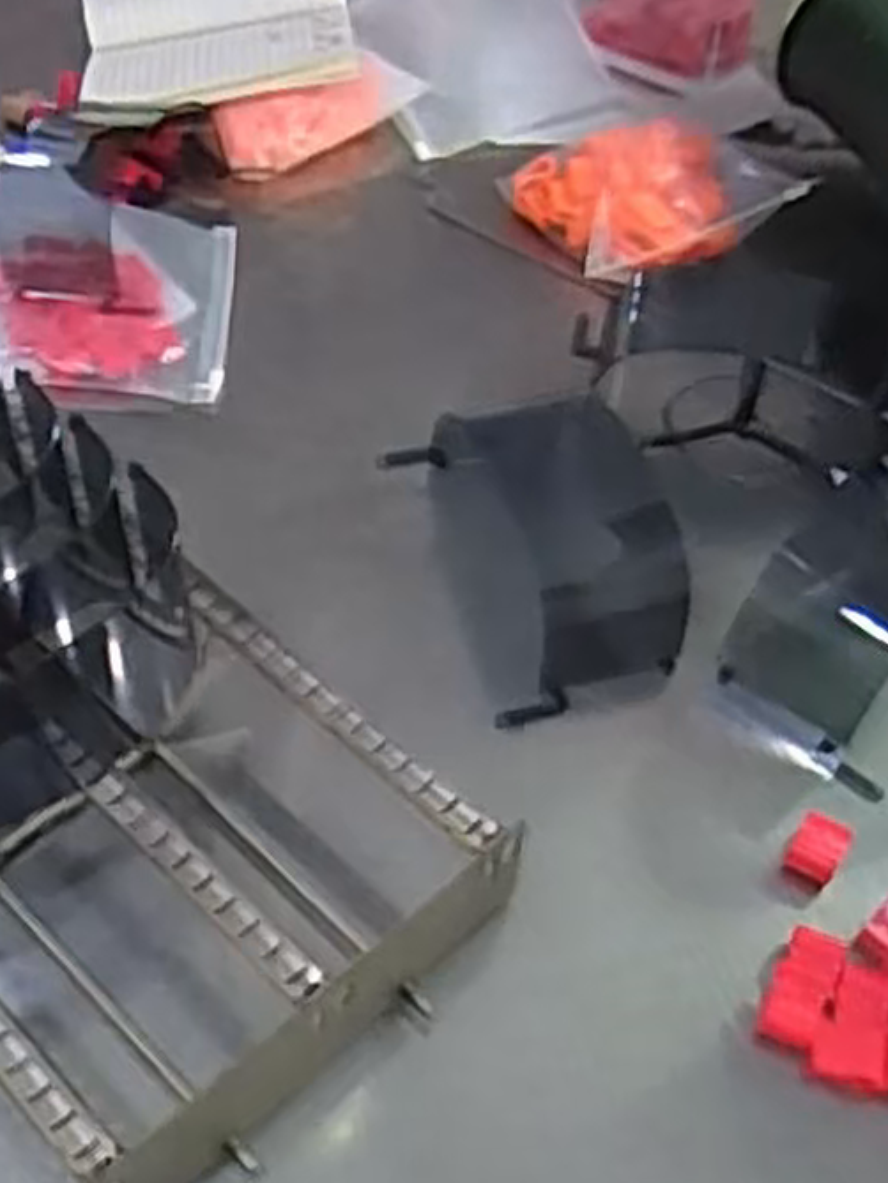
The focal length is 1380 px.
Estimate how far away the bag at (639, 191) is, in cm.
81.0
